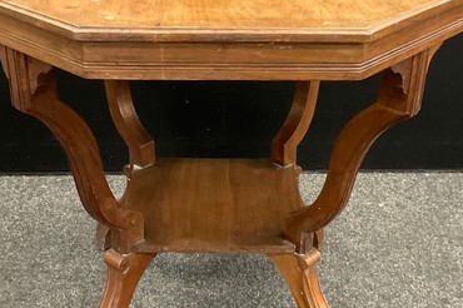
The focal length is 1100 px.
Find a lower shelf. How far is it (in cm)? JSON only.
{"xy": [213, 205], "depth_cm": 196.6}
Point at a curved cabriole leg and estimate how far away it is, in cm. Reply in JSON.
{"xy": [73, 143], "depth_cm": 167.2}
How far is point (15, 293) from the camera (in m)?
2.130
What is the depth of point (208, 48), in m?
1.421
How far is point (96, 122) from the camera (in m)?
2.572
